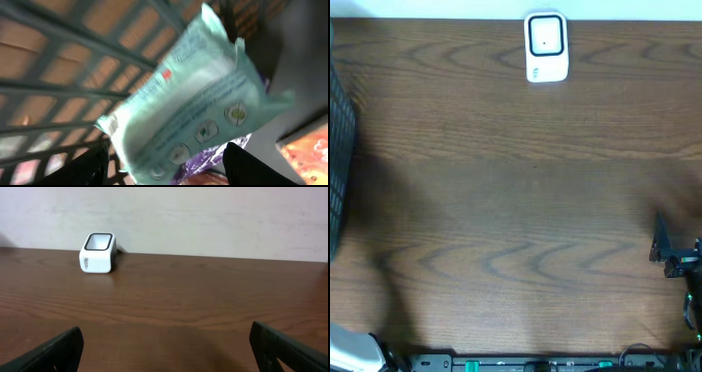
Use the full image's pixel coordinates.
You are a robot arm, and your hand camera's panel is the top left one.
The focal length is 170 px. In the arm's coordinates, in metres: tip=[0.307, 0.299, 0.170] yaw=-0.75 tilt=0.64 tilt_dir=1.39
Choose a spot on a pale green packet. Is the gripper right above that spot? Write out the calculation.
Pale green packet: at (191, 106)
Spot straight below the gripper: (163, 151)
Offset right in the image ≈ 0.016 m
Offset up in the image ≈ 0.026 m
Image right, in the arm's axes = (cos(yaw), sin(yaw)) = (cos(-0.75), sin(-0.75)) = (0.732, -0.682)
Image up, in the arm's axes = (-sin(yaw), cos(yaw)) = (0.682, 0.732)
Move = offset right × image right + offset up × image up = 0.016 × (0.732, -0.682) + 0.026 × (0.682, 0.732) = (0.029, 0.008) m
Target = tip + move = (0.307, 0.299) + (0.029, 0.008) = (0.336, 0.307) m
Distance to move = √(0.029² + 0.008²) = 0.030 m
Lined up (within 0.02 m)? 0.030 ≥ 0.02, so no
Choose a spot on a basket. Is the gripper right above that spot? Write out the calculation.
Basket: at (51, 89)
Spot straight below the gripper: (163, 151)
Offset right in the image ≈ -0.053 m
Offset up in the image ≈ 0.034 m
Image right, in the arm's axes = (cos(yaw), sin(yaw)) = (cos(-0.75), sin(-0.75)) = (0.732, -0.682)
Image up, in the arm's axes = (-sin(yaw), cos(yaw)) = (0.682, 0.732)
Move = offset right × image right + offset up × image up = -0.053 × (0.732, -0.682) + 0.034 × (0.682, 0.732) = (-0.016, 0.061) m
Target = tip + move = (0.307, 0.299) + (-0.016, 0.061) = (0.291, 0.360) m
Distance to move = √((-0.016)² + 0.061²) = 0.063 m
Lined up (within 0.02 m)? 0.063 ≥ 0.02, so no
